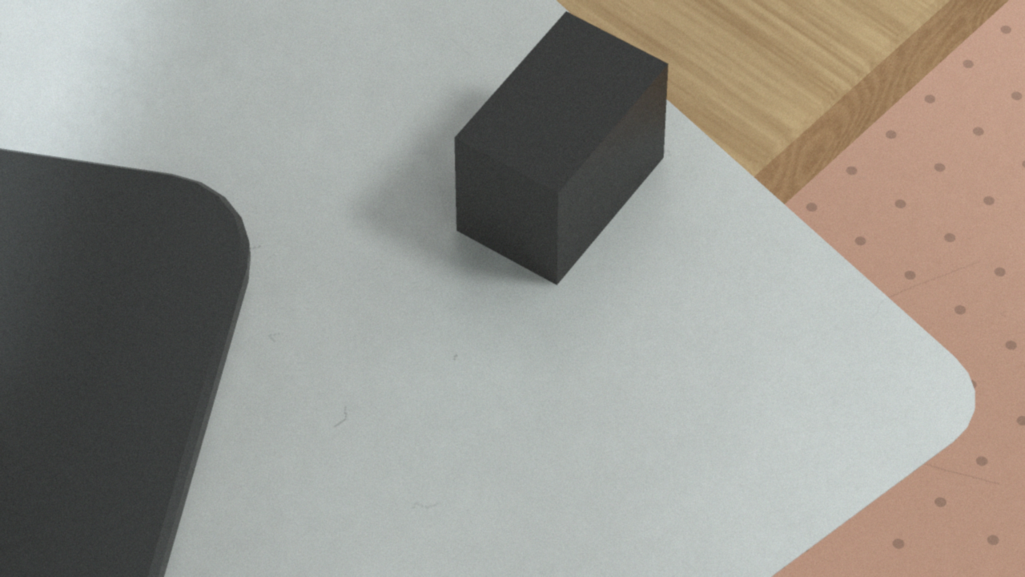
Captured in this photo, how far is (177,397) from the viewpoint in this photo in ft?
2.989

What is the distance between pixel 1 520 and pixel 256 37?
0.550 feet

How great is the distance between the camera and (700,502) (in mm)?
904

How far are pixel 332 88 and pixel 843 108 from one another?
13.5 cm

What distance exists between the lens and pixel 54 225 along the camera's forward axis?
3.091ft

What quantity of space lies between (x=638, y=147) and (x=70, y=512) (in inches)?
6.80

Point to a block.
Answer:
(560, 147)

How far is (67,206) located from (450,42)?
0.115 m

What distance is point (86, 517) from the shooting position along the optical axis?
890 millimetres

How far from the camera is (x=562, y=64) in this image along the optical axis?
0.937 meters

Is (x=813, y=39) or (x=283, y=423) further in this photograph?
(x=813, y=39)

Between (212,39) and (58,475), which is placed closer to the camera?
(58,475)

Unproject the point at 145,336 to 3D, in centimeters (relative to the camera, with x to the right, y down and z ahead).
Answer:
(-9.0, 1.2, 92.2)

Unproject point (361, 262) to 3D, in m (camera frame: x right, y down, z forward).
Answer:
(-0.038, -0.007, 0.948)

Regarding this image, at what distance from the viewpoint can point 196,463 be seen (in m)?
0.909

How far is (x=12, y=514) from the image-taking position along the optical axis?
891 mm

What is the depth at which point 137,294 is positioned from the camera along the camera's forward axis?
929 millimetres
